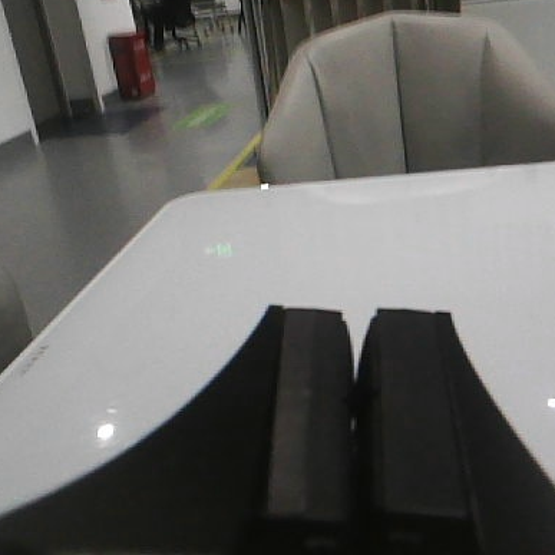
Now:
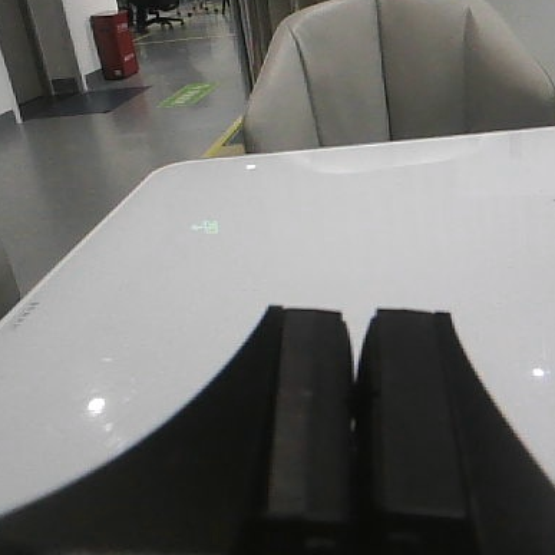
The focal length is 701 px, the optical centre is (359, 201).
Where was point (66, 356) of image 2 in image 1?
[74, 405]
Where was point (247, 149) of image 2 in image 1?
[261, 178]
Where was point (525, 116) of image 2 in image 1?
[544, 146]
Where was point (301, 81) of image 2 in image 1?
[317, 109]
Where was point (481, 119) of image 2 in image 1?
[498, 148]
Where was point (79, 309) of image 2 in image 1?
[89, 352]
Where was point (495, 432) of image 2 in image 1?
on the gripper
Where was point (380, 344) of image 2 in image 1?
on the gripper
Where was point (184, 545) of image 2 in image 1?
on the gripper
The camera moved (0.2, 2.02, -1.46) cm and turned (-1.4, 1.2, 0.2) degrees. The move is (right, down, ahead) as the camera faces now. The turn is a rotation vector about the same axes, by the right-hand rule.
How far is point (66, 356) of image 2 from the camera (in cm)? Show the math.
In image 1: (74, 405)
Lens distortion: small
With the camera's turn undone = (74, 405) rotated by (1.4, -1.2, -0.2) degrees = (59, 389)
Shift in y = 389 - 356 = 33 px
Pixels from centre = 389 - 201 = 188 px
Depth = (focal length * move down - pixels from centre * move ahead) / shift = (701 * 2.02 - 188 * (-1.46)) / 33 = (1416.02 - (-274.48)) / 33 = 1690.5 / 33 = 51.2 cm
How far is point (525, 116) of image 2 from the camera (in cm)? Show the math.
In image 1: (544, 146)
Lens distortion: small
With the camera's turn undone = (544, 146) rotated by (1.4, -1.2, -0.2) degrees = (529, 128)
Shift in y = 128 - 116 = 12 px
Pixels from centre = 128 - 201 = -73 px
Depth = (focal length * move down - pixels from centre * move ahead) / shift = (701 * 2.02 - (-73) * (-1.46)) / 12 = (1416.02 - 106.58) / 12 = 1309.44 / 12 = 109.1 cm
